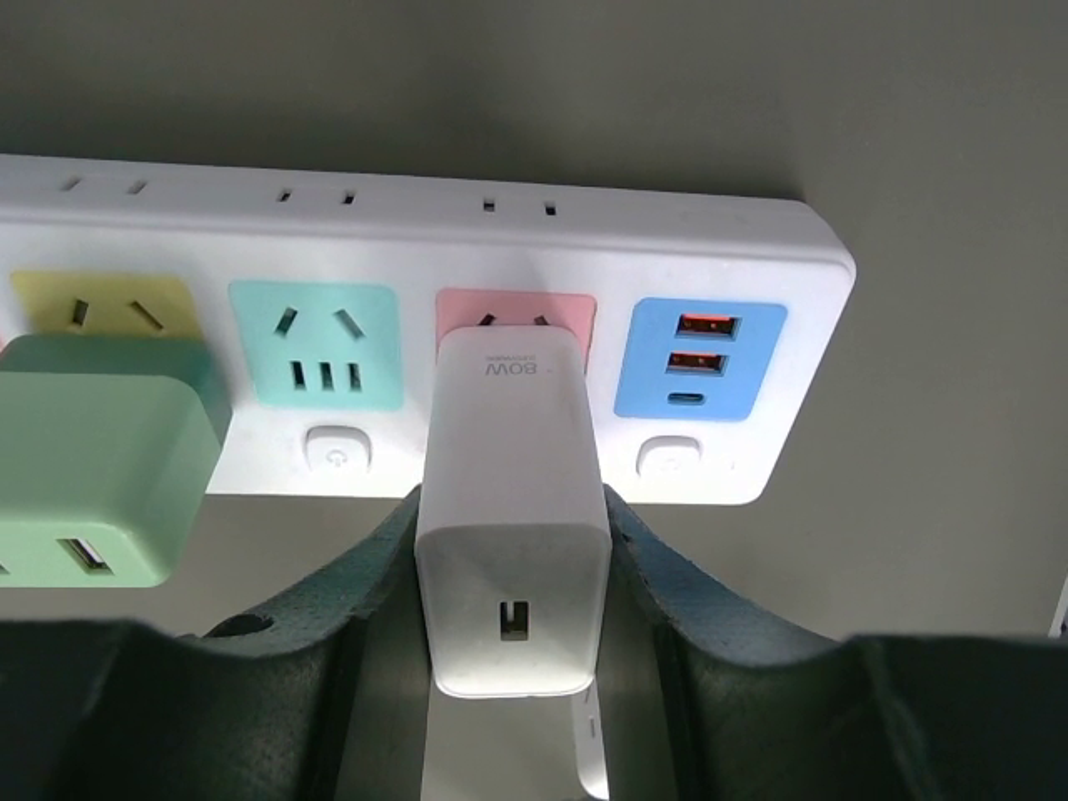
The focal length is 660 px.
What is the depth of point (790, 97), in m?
0.137
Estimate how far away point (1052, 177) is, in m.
0.153
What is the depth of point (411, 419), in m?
0.147
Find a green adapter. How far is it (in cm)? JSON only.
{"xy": [100, 468], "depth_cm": 10.5}
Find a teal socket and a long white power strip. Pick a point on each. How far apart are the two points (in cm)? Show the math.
Teal socket: at (314, 342), depth ≈ 13.2 cm
Long white power strip: at (735, 267), depth ≈ 12.8 cm
Offset in the image plane ≈ 8.5 cm
Depth offset = 13.2 − 12.8 = 0.4 cm
Straight-line distance = √(offset in the image plane² + depth offset²) = √(8.5² + 0.4²) = 8.5 cm
